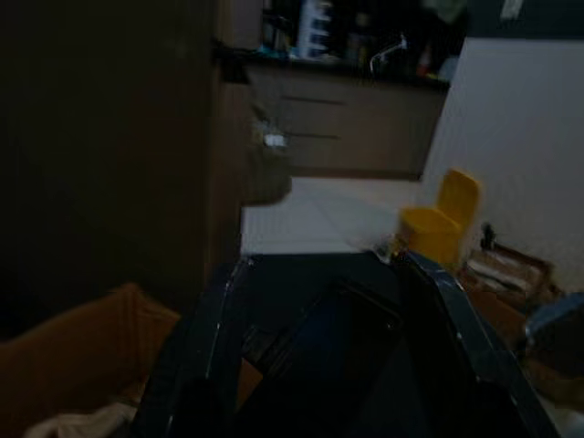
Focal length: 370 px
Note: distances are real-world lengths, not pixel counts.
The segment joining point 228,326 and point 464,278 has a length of 116.1 cm.
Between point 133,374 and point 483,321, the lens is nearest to point 483,321.
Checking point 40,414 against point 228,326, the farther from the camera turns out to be point 40,414.
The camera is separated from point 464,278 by 110.4 cm.
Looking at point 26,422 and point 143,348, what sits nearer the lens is point 26,422.
